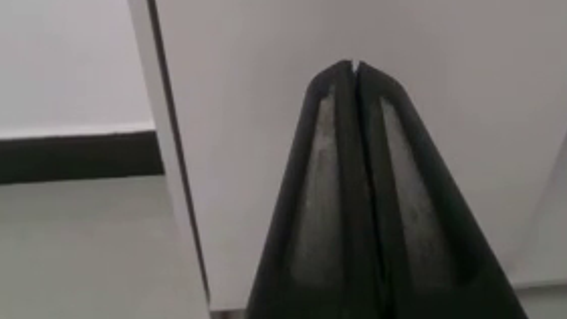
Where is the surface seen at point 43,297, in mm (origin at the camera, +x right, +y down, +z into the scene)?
(-291, 166, 814)

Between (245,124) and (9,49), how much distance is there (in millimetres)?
451

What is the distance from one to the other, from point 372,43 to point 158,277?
0.529m

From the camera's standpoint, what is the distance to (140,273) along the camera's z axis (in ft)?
2.723

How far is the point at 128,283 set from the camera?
82.3 cm

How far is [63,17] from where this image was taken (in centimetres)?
72.9

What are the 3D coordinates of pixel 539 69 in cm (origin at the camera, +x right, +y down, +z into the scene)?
(16.5, -5.8, 41.7)

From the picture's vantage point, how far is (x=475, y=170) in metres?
0.486

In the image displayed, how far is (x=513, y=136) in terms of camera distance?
0.463 m

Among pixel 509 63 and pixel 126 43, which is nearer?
pixel 509 63

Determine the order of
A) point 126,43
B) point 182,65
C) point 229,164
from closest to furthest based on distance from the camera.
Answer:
point 182,65 → point 229,164 → point 126,43

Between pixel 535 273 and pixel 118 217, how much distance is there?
52.4 centimetres

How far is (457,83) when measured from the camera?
420 mm

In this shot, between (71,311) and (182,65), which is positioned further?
(71,311)

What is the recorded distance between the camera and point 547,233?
2.188ft

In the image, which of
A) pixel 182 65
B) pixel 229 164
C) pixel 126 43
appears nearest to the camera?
pixel 182 65

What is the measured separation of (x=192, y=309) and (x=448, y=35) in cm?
52.6

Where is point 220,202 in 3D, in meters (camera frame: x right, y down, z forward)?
(-0.046, 0.031, 0.488)

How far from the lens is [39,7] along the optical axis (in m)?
0.718

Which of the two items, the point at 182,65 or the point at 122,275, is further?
the point at 122,275

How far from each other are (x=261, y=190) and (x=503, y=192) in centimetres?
18.9

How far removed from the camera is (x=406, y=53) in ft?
1.306

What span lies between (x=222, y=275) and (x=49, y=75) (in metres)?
0.382
